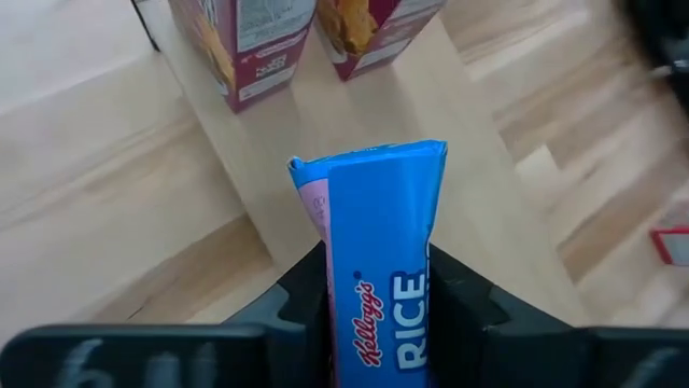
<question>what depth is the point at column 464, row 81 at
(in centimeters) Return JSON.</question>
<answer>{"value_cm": 27}</answer>
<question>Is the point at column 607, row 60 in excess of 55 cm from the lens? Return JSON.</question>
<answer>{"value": false}</answer>
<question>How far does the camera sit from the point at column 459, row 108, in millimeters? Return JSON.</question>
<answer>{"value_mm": 269}</answer>
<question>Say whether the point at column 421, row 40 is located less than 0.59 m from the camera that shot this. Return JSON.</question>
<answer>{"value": true}</answer>
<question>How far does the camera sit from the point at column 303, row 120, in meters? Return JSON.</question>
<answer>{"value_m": 0.23}</answer>
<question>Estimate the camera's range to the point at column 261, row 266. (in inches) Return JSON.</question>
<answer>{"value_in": 10}</answer>
